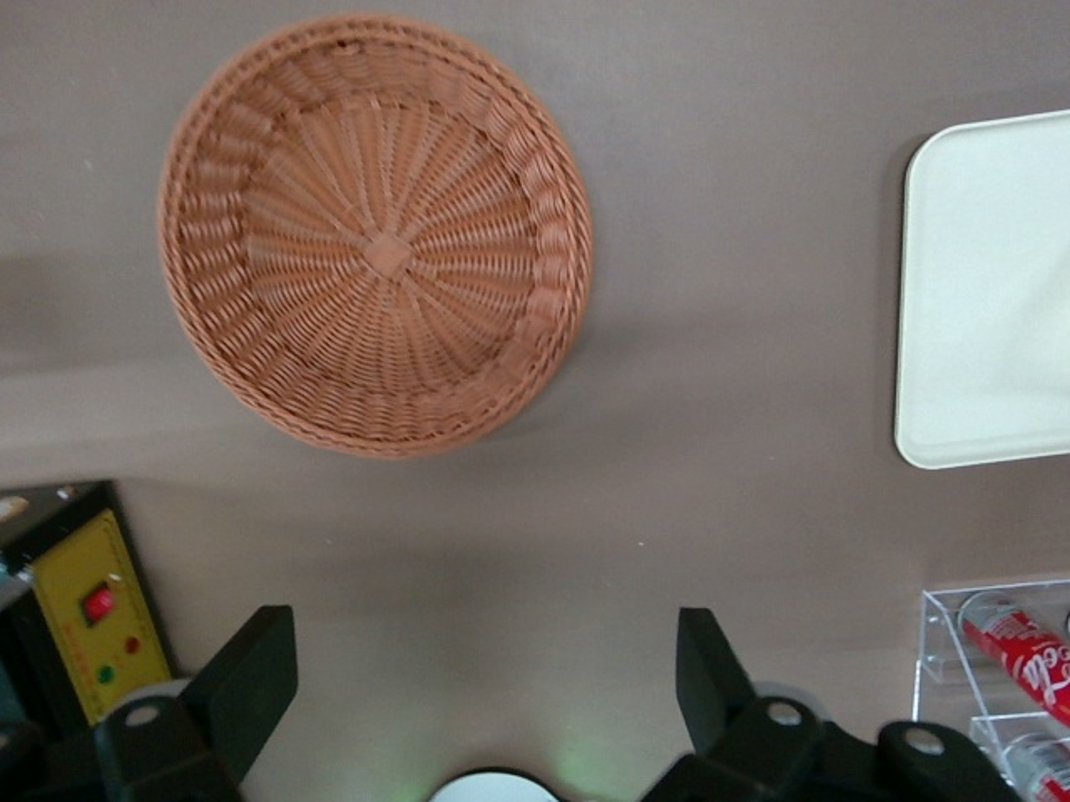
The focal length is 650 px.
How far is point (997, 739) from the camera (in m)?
0.548
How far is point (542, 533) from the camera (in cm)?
56.6
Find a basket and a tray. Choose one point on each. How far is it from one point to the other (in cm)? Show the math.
Basket: pixel (377, 234), depth ~ 47.8 cm
Tray: pixel (987, 284), depth ~ 49.6 cm
Offset across the image ~ 46.6 cm
Depth offset = 49.6 - 47.8 = 1.8 cm
Distance = sqrt(offset across the image**2 + depth offset**2) = sqrt(46.6**2 + 1.8**2) = 46.6 cm
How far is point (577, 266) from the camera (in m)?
0.442
